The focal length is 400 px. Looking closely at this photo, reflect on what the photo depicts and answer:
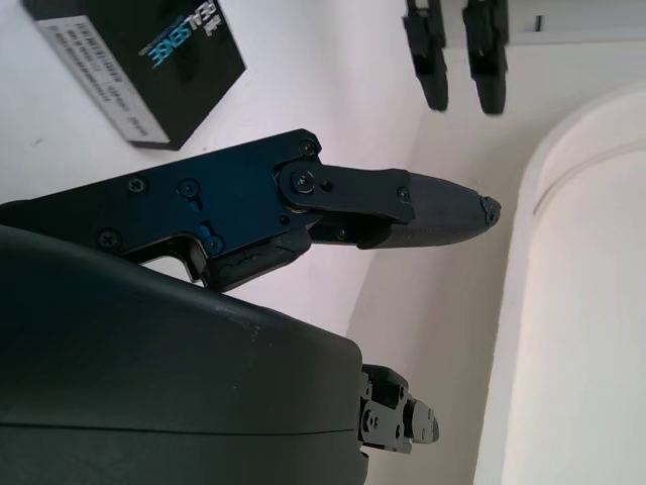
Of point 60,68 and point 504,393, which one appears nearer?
point 60,68

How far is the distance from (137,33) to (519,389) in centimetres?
87.0

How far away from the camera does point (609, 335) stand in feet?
2.655

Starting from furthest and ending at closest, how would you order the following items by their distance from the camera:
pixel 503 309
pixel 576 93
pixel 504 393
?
1. pixel 576 93
2. pixel 503 309
3. pixel 504 393

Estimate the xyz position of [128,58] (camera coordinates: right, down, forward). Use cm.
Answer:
(-10.6, -9.7, 20.6)

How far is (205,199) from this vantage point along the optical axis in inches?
3.16

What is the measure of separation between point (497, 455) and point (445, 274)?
554mm

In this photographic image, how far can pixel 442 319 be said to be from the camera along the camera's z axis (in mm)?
1024

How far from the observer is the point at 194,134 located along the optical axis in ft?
1.018

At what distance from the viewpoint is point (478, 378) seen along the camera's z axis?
0.922 metres

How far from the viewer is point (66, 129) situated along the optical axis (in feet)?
0.726

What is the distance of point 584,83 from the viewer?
1202 millimetres

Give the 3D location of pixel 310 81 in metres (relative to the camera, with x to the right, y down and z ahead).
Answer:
(-0.024, -0.187, 0.457)

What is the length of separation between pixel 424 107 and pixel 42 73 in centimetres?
89.7

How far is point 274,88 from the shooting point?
39.6 centimetres

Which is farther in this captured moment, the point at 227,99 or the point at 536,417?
the point at 536,417

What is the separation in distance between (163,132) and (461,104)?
1316 millimetres

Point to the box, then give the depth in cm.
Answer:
(136,61), 21.0 cm
